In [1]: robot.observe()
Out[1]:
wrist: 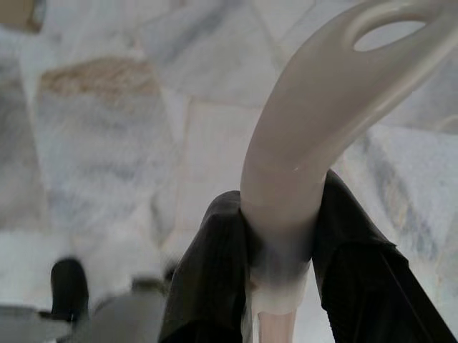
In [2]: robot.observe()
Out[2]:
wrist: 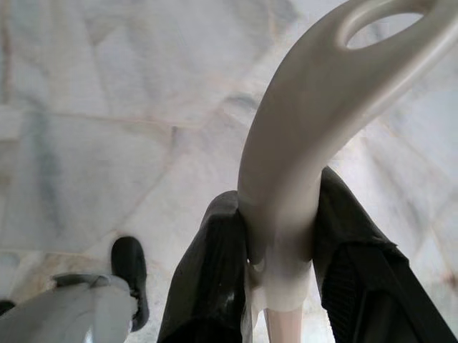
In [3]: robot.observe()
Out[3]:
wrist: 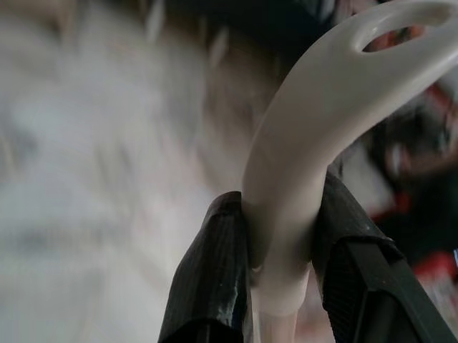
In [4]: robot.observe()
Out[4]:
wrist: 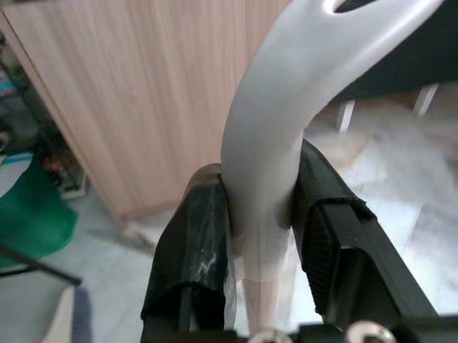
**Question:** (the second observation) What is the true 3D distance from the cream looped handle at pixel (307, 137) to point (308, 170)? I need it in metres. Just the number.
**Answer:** 0.008

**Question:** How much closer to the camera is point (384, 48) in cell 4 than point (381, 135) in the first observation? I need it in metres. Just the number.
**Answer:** 0.680

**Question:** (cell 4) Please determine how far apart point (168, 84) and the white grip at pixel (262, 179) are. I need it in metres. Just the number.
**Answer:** 0.637

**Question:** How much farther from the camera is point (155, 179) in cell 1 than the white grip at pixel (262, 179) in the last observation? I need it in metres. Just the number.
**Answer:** 0.619

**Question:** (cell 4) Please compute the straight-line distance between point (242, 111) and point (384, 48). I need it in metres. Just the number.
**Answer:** 0.039

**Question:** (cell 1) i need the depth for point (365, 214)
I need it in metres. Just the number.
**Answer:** 0.067

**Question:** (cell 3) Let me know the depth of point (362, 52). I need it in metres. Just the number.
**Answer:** 0.061

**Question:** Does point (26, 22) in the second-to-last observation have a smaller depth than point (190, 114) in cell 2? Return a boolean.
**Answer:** false

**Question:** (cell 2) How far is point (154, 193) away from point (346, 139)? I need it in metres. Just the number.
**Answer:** 0.647

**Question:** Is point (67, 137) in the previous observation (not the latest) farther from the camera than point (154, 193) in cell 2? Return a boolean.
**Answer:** true

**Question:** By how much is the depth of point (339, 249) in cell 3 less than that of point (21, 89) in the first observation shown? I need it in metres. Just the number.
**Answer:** 0.635

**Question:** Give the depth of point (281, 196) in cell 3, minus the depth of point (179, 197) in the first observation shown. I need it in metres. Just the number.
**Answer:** -0.618

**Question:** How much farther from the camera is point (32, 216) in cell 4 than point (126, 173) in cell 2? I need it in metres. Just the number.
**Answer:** 0.149

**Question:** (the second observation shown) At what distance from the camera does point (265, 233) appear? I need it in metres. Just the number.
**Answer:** 0.072

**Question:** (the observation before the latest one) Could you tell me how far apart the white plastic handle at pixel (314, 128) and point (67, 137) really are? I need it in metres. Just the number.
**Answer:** 0.942

